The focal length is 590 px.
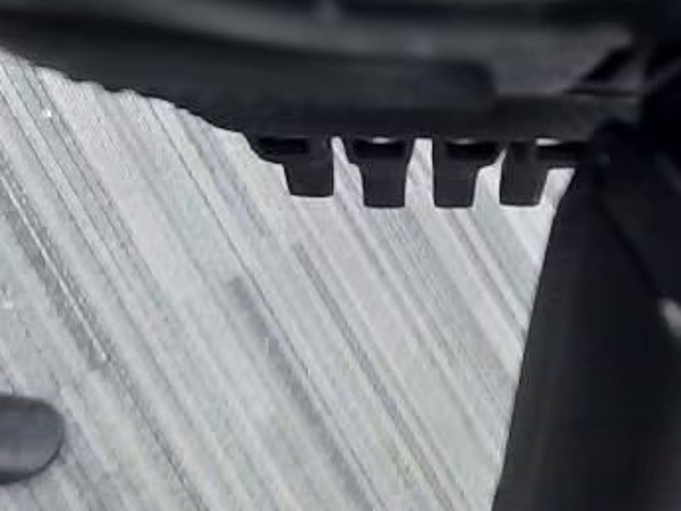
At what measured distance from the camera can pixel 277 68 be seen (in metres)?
0.06

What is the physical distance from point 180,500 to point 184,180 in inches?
11.19

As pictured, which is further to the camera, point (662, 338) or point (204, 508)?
point (204, 508)

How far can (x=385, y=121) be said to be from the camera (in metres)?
0.09

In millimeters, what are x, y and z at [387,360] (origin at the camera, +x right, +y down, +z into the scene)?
(51, 110, 625)

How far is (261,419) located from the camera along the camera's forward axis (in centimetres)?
58.1

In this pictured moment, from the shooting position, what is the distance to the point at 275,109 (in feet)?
0.25

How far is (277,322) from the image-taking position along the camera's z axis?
594 millimetres

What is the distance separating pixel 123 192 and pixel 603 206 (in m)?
0.56

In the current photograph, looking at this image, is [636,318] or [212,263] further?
[212,263]

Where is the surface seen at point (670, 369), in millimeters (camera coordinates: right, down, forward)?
(26, 9, 44)

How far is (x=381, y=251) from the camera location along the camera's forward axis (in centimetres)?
63.4

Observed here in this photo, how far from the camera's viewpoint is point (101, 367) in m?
0.55

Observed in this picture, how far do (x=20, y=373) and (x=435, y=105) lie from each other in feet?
1.79

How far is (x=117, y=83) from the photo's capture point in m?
0.07

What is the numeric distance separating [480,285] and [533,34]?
2.103 ft

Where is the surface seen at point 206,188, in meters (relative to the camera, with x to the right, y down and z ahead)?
(-0.126, -0.065, 0.586)

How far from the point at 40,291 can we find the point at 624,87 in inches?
22.03

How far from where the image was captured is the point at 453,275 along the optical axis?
0.66m

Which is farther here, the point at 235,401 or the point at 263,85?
the point at 235,401

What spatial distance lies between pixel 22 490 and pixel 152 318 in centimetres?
15.9
